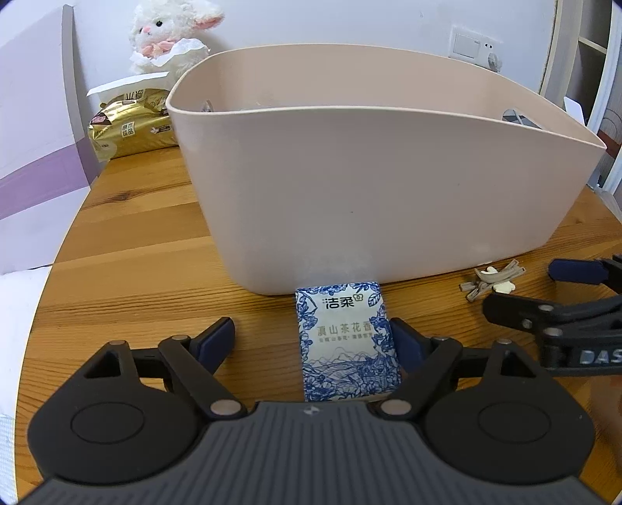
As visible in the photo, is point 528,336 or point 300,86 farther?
point 300,86

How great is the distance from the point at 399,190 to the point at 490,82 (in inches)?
10.40

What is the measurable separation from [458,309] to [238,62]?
0.873ft

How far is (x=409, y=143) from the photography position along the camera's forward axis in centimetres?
9.4

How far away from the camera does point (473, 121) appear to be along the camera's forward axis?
0.088 metres

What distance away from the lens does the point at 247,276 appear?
0.152 metres

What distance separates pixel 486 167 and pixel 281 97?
0.212 metres

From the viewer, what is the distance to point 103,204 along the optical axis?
0.814ft

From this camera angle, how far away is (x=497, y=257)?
178 mm

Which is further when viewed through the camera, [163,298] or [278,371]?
[163,298]

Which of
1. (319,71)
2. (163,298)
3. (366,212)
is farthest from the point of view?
(319,71)

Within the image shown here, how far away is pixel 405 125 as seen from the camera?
0.088 m

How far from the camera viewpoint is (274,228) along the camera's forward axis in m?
0.121

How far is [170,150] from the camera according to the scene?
1.050 feet

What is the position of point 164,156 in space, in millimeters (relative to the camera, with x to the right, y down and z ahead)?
(-181, -119, 310)

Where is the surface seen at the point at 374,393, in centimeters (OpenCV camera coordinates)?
(2.8, 6.4, 11.9)

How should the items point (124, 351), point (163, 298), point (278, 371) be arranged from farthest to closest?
point (163, 298) > point (278, 371) > point (124, 351)

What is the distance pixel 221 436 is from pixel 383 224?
0.349ft

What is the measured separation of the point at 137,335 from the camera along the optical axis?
0.155 meters

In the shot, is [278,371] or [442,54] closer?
[278,371]

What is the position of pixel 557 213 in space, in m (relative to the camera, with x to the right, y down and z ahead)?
(0.181, -0.029, 0.156)

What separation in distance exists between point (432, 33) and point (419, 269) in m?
0.612
